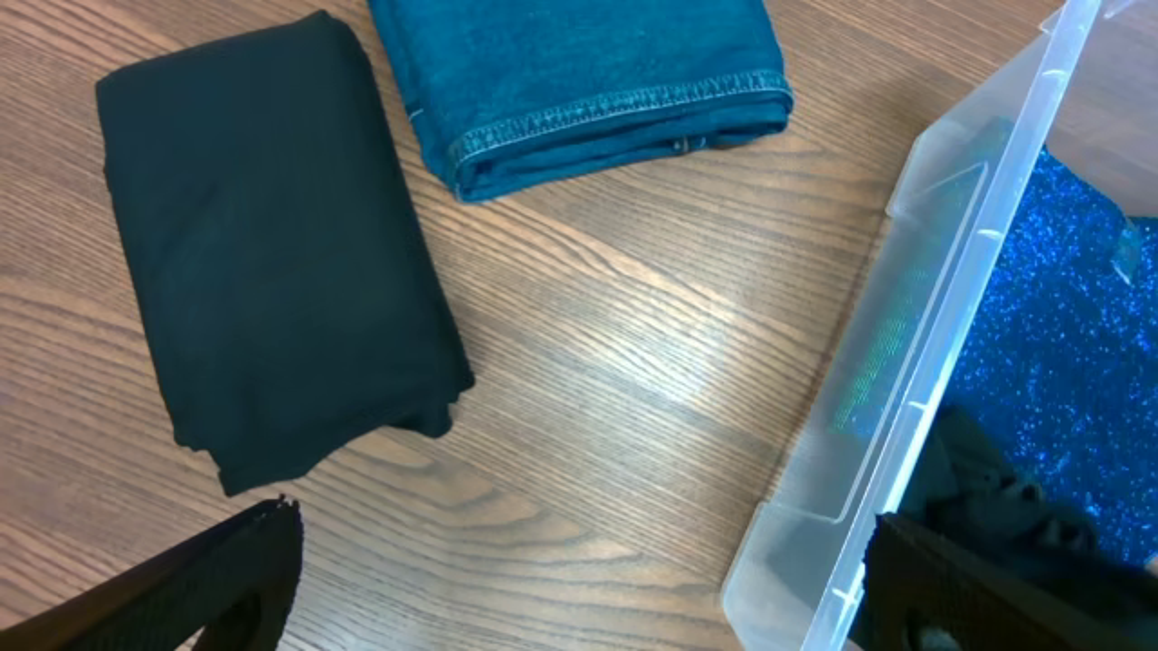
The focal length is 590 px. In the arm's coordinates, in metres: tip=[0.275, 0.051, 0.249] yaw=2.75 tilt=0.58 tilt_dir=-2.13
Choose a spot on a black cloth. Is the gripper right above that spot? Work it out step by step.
Black cloth: at (303, 335)
Where the gripper would land: (533, 431)
Offset right in the picture ≈ -0.120 m
Offset up in the picture ≈ 0.051 m
Picture right, in the arm's axes = (cos(yaw), sin(yaw)) = (cos(2.75), sin(2.75)) = (-0.924, 0.382)
Picture up, in the arm's axes = (-sin(yaw), cos(yaw)) = (-0.382, -0.924)
Move = offset right × picture right + offset up × picture up = -0.120 × (-0.924, 0.382) + 0.051 × (-0.382, -0.924) = (0.091, -0.093) m
New position = tip + move = (0.275, 0.051) + (0.091, -0.093) = (0.366, -0.042) m
Distance to move = √(0.091² + (-0.093)²) = 0.130 m
Lined up (within 0.02 m)? 0.130 ≥ 0.02, so no
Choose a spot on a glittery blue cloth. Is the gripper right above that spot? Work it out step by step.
Glittery blue cloth: at (1055, 373)
Where the gripper would land: (533, 431)
Offset right in the picture ≈ 0.300 m
Offset up in the picture ≈ 0.035 m
Picture right, in the arm's axes = (cos(yaw), sin(yaw)) = (cos(2.75), sin(2.75)) = (-0.924, 0.382)
Picture up, in the arm's axes = (-sin(yaw), cos(yaw)) = (-0.382, -0.924)
Move = offset right × picture right + offset up × picture up = 0.300 × (-0.924, 0.382) + 0.035 × (-0.382, -0.924) = (-0.291, 0.082) m
New position = tip + move = (0.275, 0.051) + (-0.291, 0.082) = (-0.016, 0.133) m
Distance to move = √((-0.291)² + 0.082²) = 0.302 m
Lined up (within 0.02 m)? 0.302 ≥ 0.02, so no
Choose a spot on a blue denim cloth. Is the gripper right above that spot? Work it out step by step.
Blue denim cloth: at (561, 89)
Where the gripper would land: (533, 431)
Offset right in the picture ≈ 0.010 m
Offset up in the picture ≈ 0.182 m
Picture right, in the arm's axes = (cos(yaw), sin(yaw)) = (cos(2.75), sin(2.75)) = (-0.924, 0.382)
Picture up, in the arm's axes = (-sin(yaw), cos(yaw)) = (-0.382, -0.924)
Move = offset right × picture right + offset up × picture up = 0.010 × (-0.924, 0.382) + 0.182 × (-0.382, -0.924) = (-0.079, -0.164) m
New position = tip + move = (0.275, 0.051) + (-0.079, -0.164) = (0.196, -0.113) m
Distance to move = √((-0.079)² + (-0.164)²) = 0.182 m
Lined up (within 0.02 m)? 0.182 ≥ 0.02, so no
